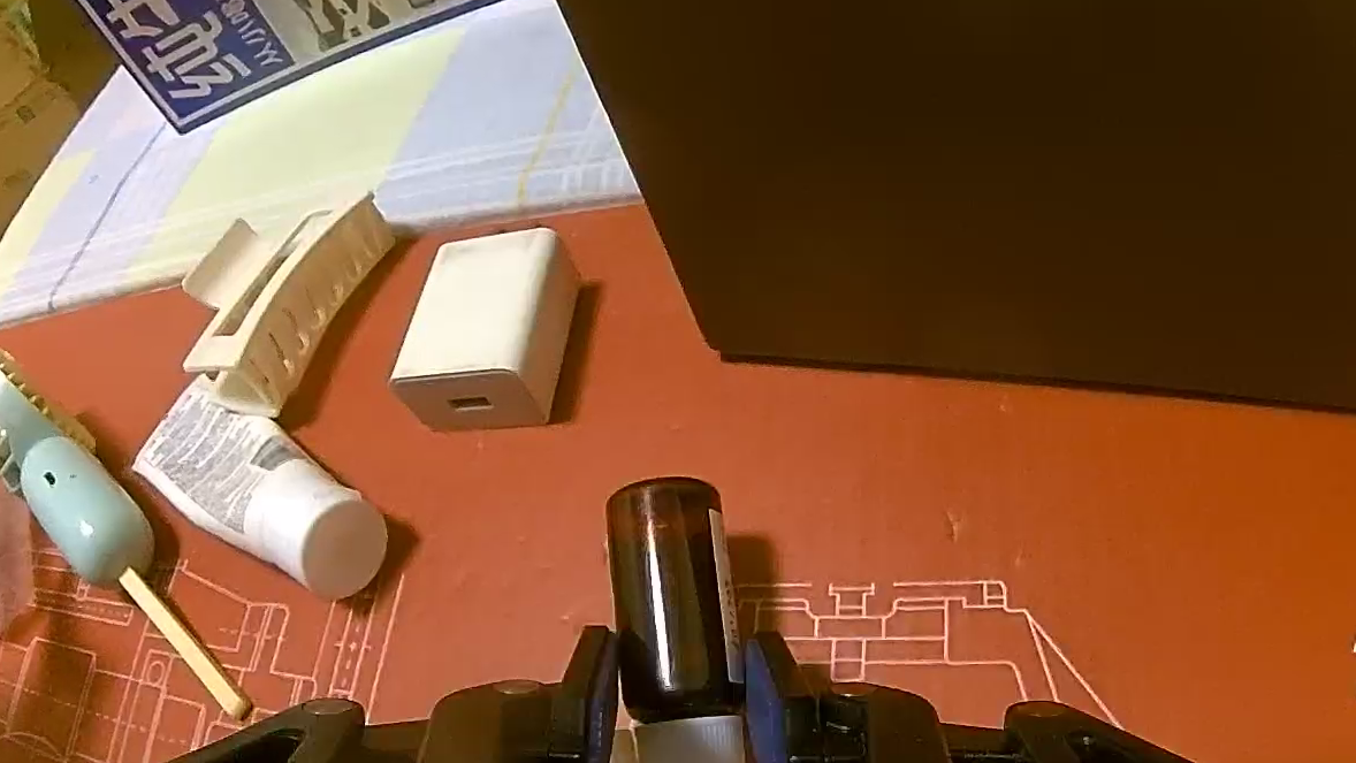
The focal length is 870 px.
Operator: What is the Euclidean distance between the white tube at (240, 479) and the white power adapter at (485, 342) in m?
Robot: approximately 0.09 meters
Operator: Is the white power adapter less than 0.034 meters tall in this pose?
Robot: yes
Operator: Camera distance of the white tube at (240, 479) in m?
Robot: approximately 0.23 meters
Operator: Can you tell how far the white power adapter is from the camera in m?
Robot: approximately 0.22 meters
